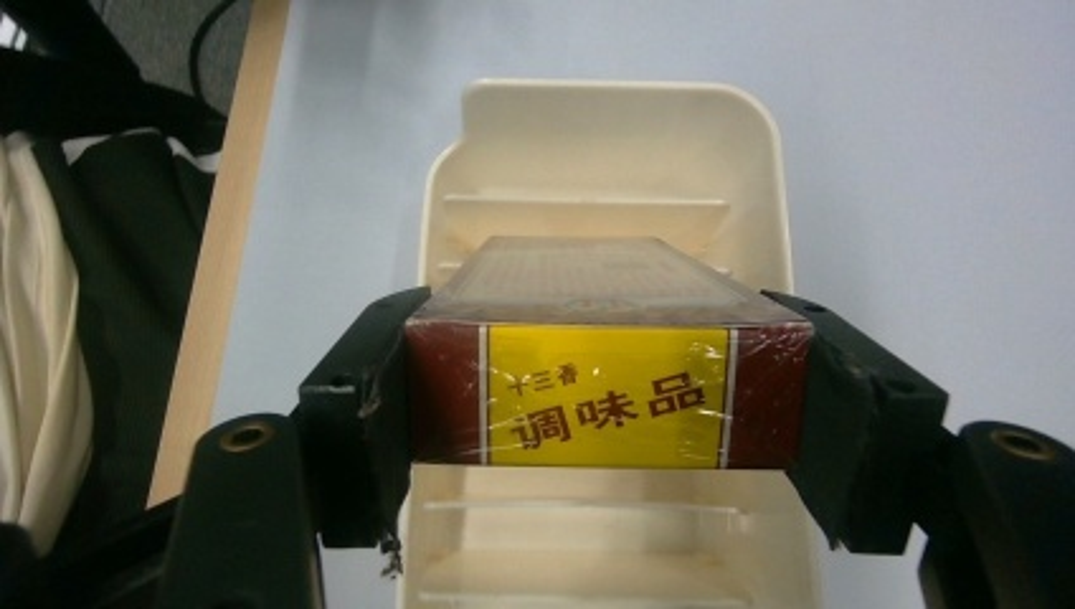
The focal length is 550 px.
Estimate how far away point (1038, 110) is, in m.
0.318
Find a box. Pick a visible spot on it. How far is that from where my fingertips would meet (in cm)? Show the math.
Where the fingertips would meet: pixel (580, 336), depth ≈ 11.2 cm
Box: pixel (602, 359), depth ≈ 7.8 cm
Forward = object depth − fingertip depth = 7.8 − 11.2 = -3.4 cm
Right of the fingertips ≈ 0.0 cm
Down from the fingertips ≈ 0.1 cm
Straight-line distance = √(forward² + right² + down²) = √((-3.4)² + 0.0² + 0.1²) = 3.4 cm
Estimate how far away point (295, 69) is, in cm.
32.1
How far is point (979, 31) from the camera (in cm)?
32.9
